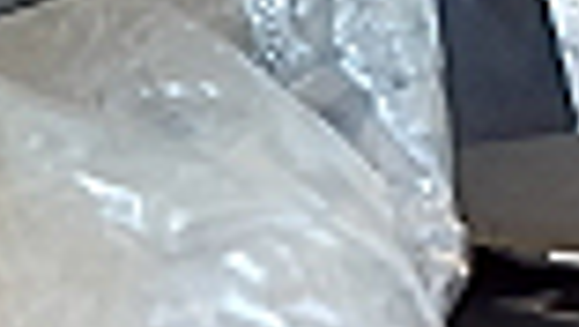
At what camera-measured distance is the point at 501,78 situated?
1.957 ft

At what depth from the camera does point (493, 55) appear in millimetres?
597

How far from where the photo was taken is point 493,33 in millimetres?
600

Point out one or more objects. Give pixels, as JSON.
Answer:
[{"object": "trash bag", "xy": [100, 226]}]

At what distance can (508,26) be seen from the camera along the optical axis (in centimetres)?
60.8
